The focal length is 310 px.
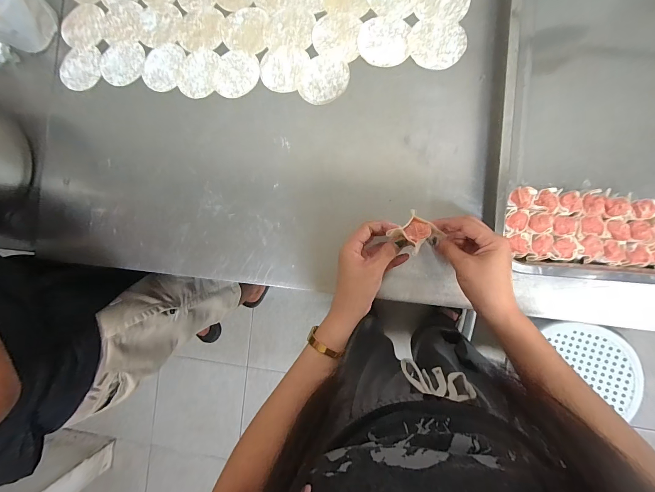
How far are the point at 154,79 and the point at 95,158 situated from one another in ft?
0.542

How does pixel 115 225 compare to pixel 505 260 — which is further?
pixel 115 225

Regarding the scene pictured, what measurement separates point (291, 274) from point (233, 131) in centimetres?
25.0

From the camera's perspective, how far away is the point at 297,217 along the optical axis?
19.06 inches

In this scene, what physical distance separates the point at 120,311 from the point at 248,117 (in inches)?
16.16

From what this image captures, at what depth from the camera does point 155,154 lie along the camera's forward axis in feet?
1.688

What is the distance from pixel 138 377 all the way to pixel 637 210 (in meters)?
0.852

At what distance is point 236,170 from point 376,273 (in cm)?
28.8

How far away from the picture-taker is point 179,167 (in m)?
0.509

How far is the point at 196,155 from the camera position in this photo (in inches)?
19.99

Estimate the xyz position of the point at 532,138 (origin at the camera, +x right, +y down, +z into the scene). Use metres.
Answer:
(0.288, -0.151, 0.440)

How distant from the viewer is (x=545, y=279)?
17.26 inches

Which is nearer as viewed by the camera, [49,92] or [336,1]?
[336,1]

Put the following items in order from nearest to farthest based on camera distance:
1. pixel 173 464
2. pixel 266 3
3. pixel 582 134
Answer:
1. pixel 582 134
2. pixel 266 3
3. pixel 173 464

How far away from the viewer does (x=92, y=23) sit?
0.530 m

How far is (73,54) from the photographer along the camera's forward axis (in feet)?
1.739

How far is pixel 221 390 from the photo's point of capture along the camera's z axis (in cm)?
131.5

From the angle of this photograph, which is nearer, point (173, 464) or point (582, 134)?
point (582, 134)

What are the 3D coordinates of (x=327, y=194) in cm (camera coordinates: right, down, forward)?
(0.0, -7.8, 47.6)

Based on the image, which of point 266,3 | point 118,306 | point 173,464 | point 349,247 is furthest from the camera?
point 173,464

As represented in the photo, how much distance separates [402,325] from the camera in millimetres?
1177

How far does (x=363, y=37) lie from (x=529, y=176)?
320 millimetres

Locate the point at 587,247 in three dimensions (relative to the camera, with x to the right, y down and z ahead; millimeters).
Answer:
(334, 2, 403)
